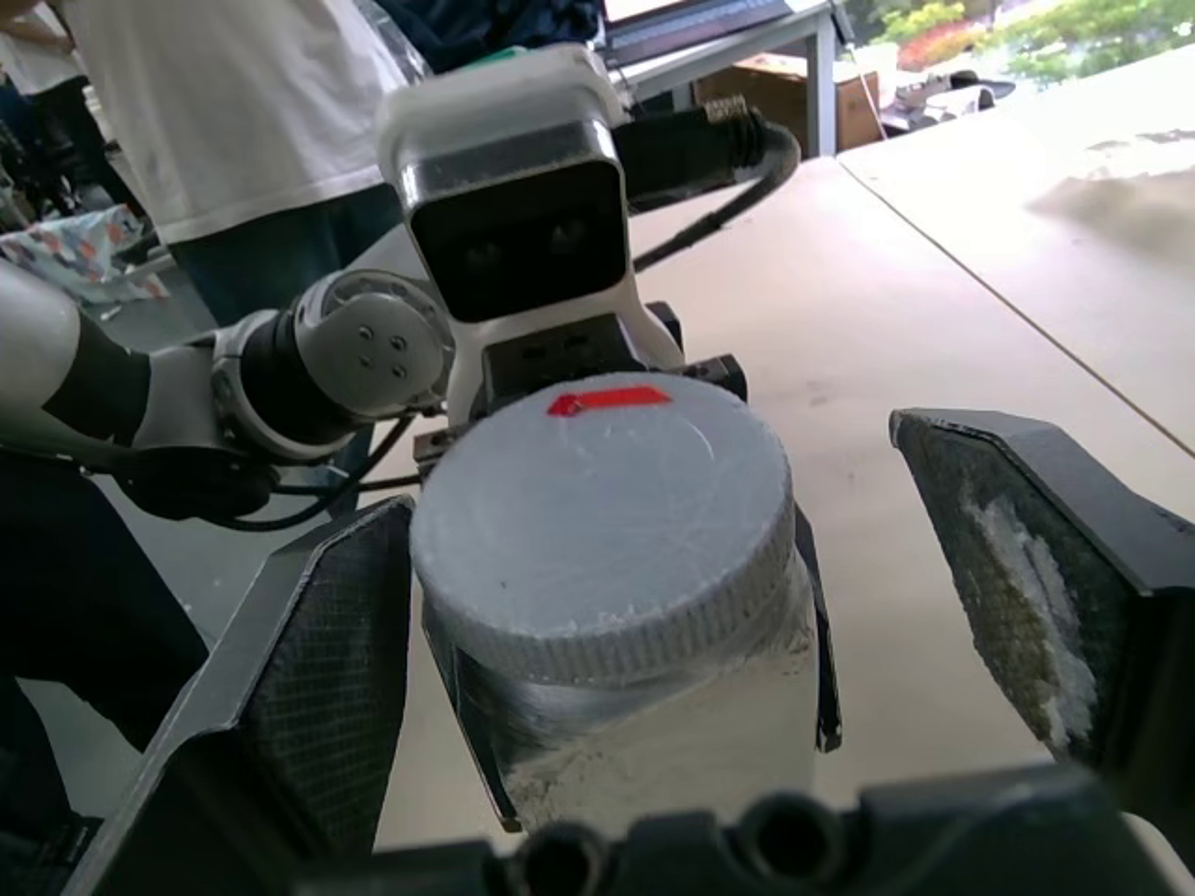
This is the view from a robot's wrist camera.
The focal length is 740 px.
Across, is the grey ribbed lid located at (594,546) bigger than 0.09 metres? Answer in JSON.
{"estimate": false}

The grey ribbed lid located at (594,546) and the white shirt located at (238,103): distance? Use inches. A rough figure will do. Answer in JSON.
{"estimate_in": 41}

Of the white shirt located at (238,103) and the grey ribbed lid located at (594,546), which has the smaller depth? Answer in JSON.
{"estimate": "grey ribbed lid"}

